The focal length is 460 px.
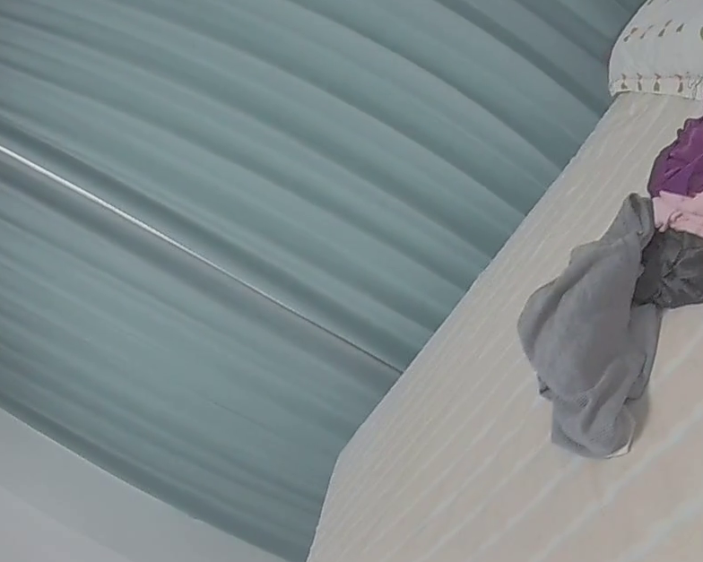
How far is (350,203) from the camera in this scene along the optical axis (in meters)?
1.705

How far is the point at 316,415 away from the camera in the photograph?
209.5 centimetres

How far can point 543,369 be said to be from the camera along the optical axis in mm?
471

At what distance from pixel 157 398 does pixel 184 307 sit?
58.7 cm

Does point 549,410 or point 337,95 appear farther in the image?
point 337,95

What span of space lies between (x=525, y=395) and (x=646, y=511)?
333mm

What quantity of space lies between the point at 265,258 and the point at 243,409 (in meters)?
0.779

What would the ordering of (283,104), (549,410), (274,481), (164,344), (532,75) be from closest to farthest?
1. (549,410)
2. (532,75)
3. (283,104)
4. (164,344)
5. (274,481)

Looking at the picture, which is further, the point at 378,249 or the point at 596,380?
the point at 378,249

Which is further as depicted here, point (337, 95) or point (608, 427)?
point (337, 95)

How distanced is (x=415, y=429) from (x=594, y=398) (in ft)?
2.245

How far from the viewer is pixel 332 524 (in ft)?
4.009

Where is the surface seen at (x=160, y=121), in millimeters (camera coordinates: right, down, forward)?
(-695, -611, 1716)

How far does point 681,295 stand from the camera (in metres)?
0.434

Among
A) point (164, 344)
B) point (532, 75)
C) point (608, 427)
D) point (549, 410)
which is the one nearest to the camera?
point (608, 427)

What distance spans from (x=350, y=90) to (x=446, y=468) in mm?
1264

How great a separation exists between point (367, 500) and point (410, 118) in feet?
3.917

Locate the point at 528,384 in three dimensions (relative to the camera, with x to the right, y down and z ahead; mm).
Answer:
(267, 148, 659)

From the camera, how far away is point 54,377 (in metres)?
2.336

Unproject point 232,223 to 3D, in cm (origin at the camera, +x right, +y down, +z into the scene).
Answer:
(-44.9, -22.7, 181.4)

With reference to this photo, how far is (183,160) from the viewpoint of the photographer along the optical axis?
69.28 inches

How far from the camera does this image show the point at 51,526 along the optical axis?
7.229ft

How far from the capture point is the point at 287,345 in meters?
1.972
